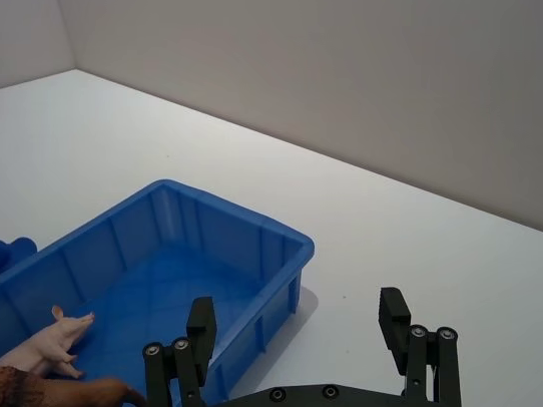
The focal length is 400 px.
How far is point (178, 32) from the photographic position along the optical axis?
2.132ft

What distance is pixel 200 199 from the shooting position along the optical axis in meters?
0.370

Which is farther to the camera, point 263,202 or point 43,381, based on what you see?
point 263,202

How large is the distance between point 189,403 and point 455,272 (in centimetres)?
34.1

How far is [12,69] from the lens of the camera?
2.590 ft

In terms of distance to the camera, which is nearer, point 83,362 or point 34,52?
point 83,362

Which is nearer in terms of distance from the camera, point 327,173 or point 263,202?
point 263,202

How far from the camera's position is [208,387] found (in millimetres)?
256

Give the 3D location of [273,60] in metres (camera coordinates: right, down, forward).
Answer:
(0.002, -0.206, 0.568)

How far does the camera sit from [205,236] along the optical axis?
1.284ft

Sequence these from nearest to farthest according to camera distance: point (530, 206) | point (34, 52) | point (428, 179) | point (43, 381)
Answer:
1. point (43, 381)
2. point (530, 206)
3. point (428, 179)
4. point (34, 52)

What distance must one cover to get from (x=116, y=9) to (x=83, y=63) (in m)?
0.205

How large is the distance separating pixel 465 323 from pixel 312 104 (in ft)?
1.153

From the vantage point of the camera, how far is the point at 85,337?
1.076ft

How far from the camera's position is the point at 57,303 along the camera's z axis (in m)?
0.329

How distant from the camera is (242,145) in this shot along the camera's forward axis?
606 millimetres

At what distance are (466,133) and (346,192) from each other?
0.158 meters

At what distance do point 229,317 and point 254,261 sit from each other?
5.5 centimetres

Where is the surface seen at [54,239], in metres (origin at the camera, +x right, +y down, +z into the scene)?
(-0.237, 0.039, 0.438)

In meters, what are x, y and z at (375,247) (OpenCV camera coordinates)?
(0.112, 0.047, 0.421)

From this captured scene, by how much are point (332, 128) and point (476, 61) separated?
207 millimetres

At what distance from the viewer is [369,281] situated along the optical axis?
382 millimetres

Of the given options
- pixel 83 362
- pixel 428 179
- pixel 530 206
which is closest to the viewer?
pixel 83 362
